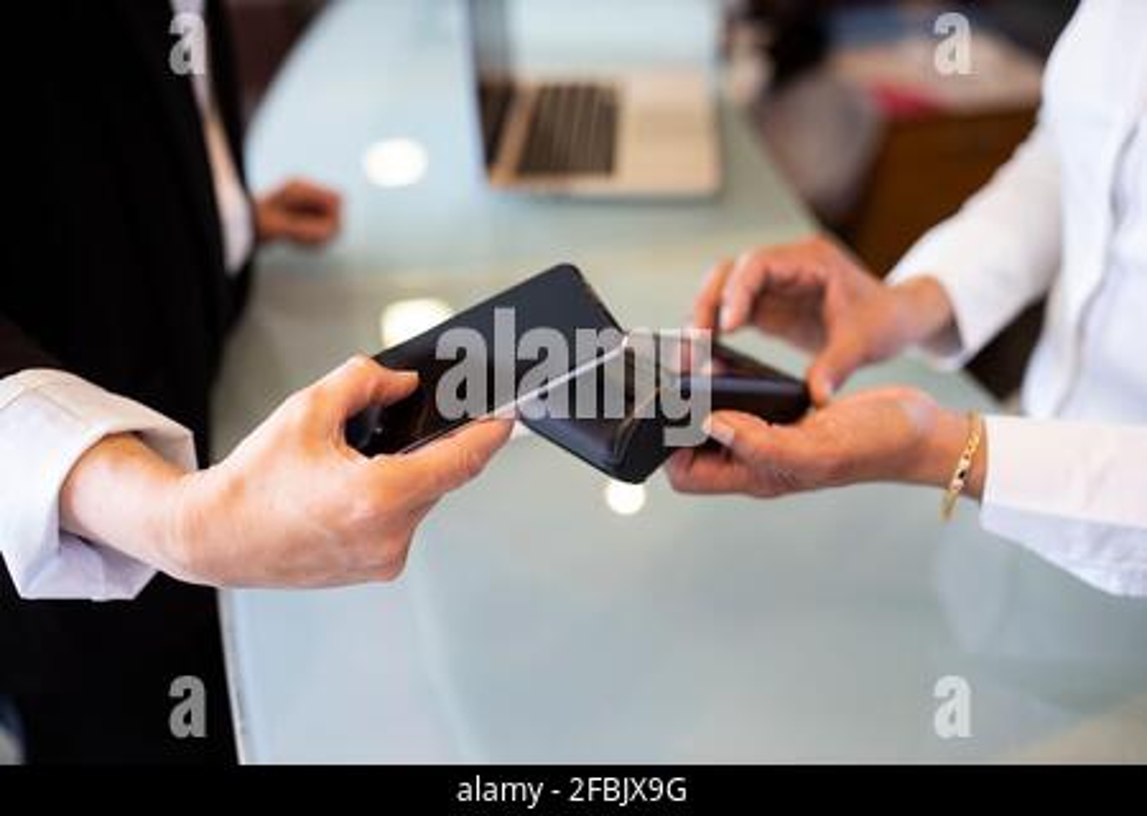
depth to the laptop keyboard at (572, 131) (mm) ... 1433
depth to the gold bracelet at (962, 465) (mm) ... 890
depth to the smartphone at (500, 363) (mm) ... 791
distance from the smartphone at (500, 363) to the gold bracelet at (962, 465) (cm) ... 28
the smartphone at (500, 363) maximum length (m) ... 0.15
